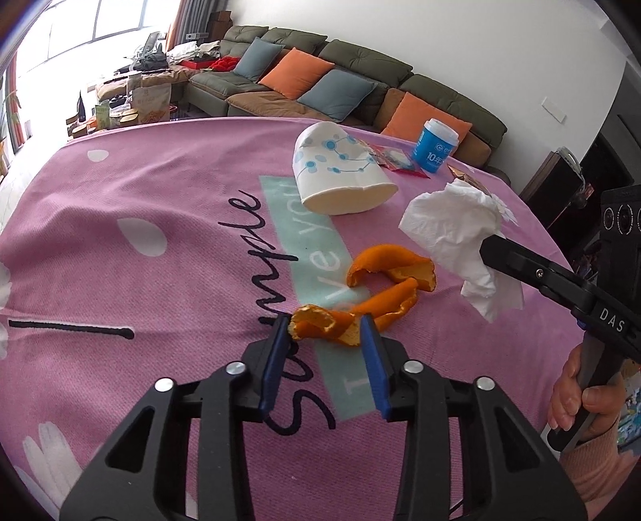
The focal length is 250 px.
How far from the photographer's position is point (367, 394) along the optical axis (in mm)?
116

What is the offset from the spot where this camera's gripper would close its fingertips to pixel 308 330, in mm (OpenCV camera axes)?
(-8, 0, -15)

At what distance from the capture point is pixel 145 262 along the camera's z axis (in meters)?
0.120

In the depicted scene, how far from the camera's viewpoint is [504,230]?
31.6cm

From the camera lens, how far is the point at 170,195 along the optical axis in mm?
156

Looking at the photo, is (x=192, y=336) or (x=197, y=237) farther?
(x=197, y=237)

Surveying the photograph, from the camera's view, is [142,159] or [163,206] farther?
[142,159]

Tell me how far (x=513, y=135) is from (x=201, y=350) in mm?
1778

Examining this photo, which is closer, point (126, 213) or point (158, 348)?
point (158, 348)

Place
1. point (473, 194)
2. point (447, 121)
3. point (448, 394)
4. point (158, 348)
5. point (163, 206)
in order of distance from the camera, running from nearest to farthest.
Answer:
point (448, 394), point (158, 348), point (473, 194), point (163, 206), point (447, 121)

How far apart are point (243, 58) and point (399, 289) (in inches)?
90.65

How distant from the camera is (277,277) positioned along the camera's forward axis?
0.145 m

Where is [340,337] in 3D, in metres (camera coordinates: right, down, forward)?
(0.008, 0.042, 0.124)

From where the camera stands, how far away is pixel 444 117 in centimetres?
102.4

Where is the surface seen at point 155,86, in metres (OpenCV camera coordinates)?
(-0.637, -0.645, 0.592)

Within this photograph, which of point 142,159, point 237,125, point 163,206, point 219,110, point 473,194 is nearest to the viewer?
point 473,194

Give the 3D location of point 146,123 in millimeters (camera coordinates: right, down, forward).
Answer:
(-674, -508, 643)

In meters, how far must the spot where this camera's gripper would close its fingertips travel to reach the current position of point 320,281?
0.031

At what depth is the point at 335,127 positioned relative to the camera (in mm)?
200

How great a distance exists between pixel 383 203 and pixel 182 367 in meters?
0.213

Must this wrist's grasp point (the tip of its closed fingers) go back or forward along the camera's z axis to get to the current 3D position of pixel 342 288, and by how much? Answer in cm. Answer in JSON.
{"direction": "forward", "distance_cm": 2.5}

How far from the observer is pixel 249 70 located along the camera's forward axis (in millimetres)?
1502

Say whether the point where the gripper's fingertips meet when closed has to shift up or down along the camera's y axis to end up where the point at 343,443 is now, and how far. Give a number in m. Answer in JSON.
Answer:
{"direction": "down", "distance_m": 0.056}

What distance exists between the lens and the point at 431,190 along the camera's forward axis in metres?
0.295

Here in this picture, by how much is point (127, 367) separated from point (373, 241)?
0.610ft

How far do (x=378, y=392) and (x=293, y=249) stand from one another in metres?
0.110

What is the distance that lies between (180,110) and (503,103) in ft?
8.310
